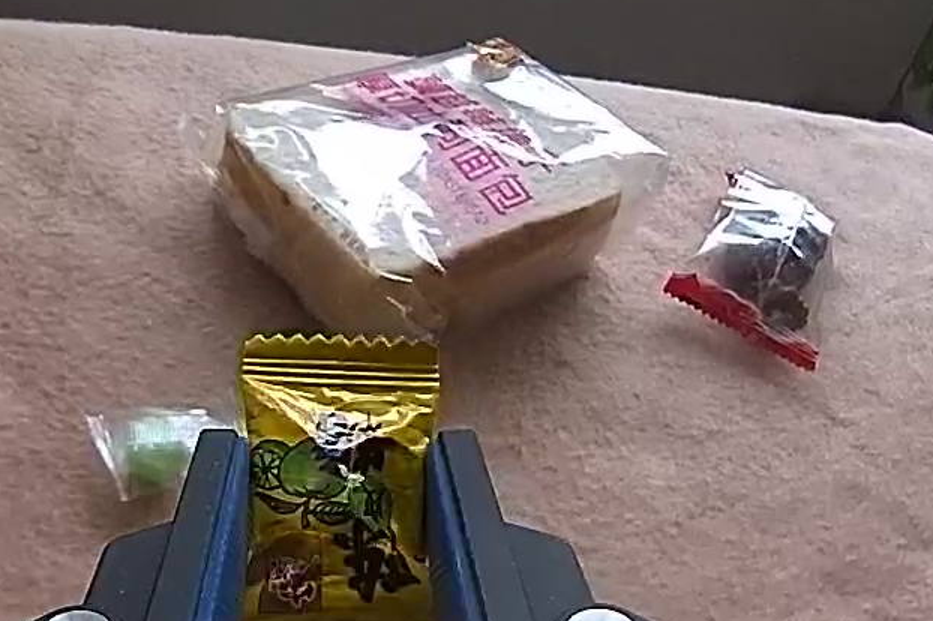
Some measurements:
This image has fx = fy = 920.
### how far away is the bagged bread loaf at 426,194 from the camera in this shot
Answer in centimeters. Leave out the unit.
23.9

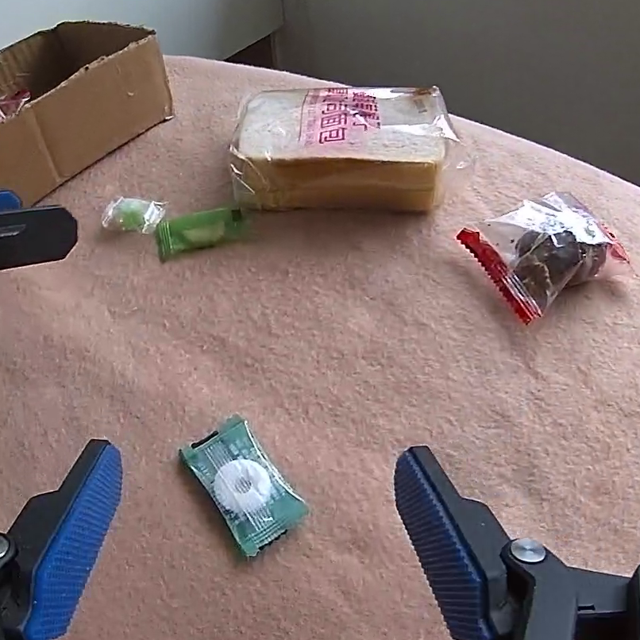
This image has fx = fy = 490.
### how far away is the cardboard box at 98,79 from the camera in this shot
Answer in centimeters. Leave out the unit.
25.4

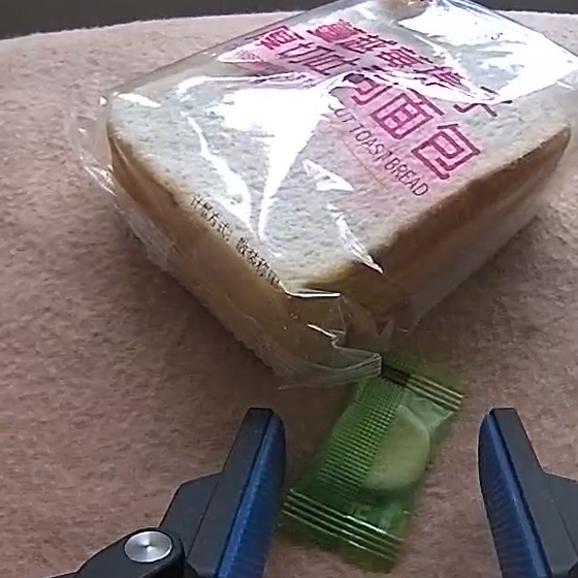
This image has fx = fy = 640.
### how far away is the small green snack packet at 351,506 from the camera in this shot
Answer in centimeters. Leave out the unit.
12.0

